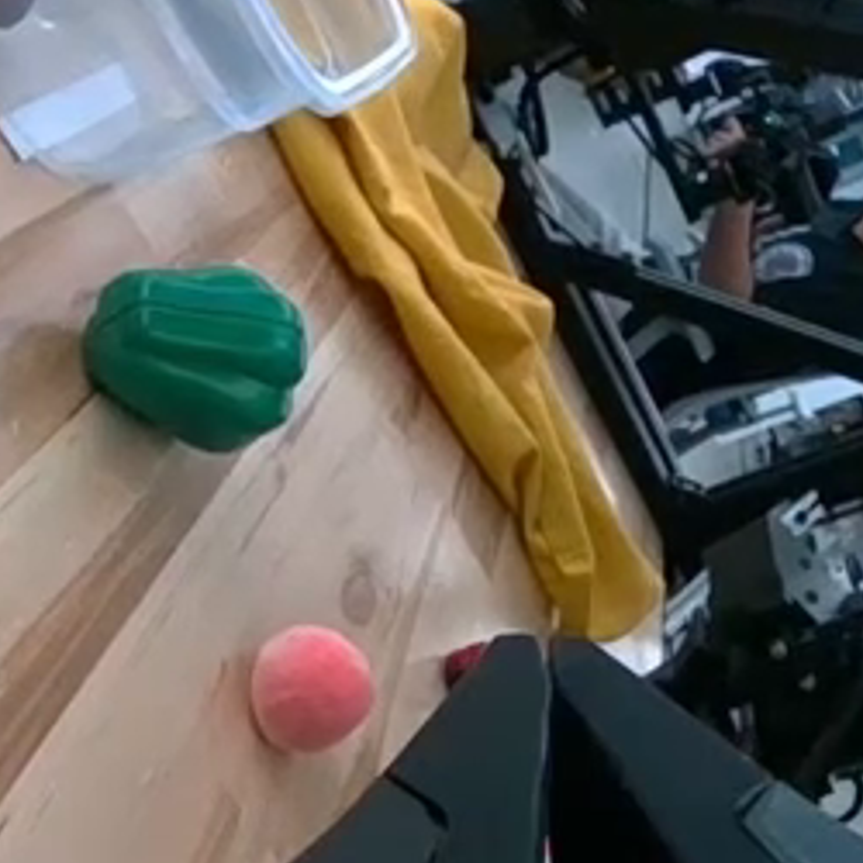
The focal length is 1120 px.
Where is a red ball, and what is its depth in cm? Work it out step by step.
Position in the image: (308, 678)
Endpoints: (312, 626), (312, 750)
Size in pixels = 750 − 626 = 124 px
Physical size ≈ 3.4 cm
Depth = focal length × physical size ÷ size in pixels = 1120 × 3.4 ÷ 124 = 30.7 cm
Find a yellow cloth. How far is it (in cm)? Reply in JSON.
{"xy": [395, 174], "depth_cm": 50.2}
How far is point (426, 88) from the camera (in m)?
0.57
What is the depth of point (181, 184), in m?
0.37
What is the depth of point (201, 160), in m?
0.39
